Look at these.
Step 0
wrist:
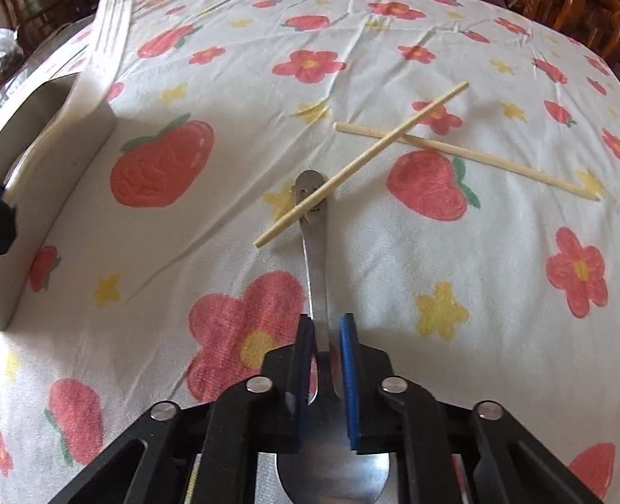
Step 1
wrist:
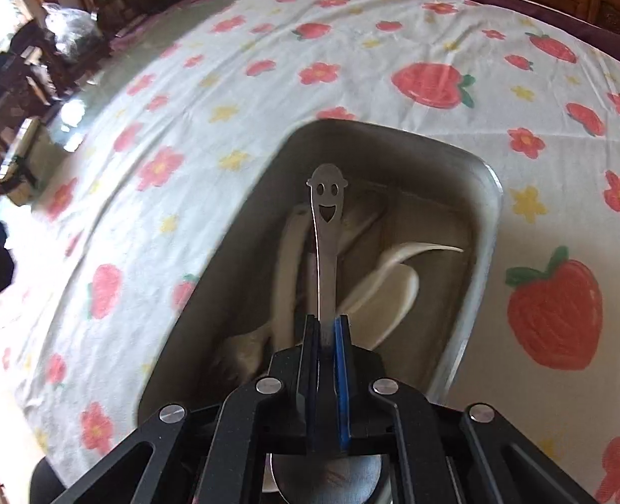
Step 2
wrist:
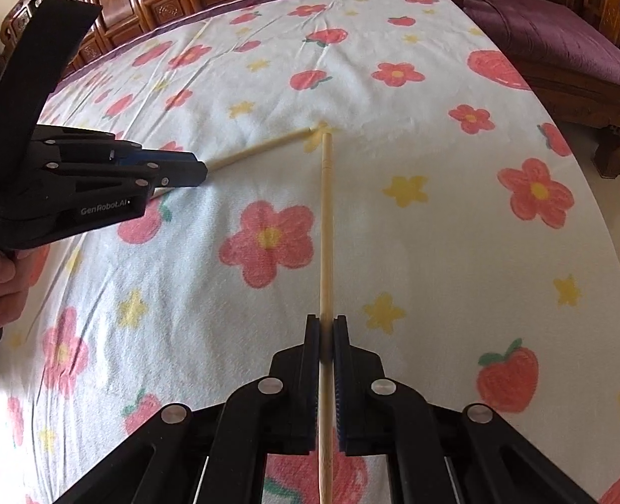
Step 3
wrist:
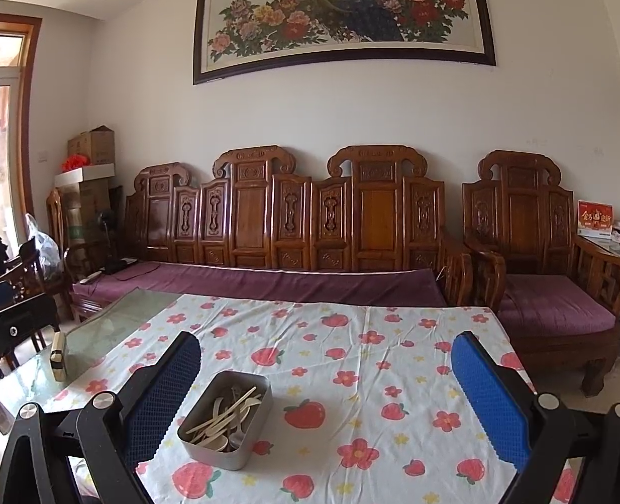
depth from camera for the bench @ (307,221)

I'd estimate 166 centimetres.

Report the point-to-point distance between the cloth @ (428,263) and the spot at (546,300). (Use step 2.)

I get 7 centimetres.

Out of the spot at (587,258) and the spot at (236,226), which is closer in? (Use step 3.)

The spot at (587,258), I think.

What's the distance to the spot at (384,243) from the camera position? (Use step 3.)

The camera is 156 centimetres from the spot at (384,243).

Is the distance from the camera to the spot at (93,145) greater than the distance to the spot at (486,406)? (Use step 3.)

yep

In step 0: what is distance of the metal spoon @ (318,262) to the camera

Depth: 14 centimetres.

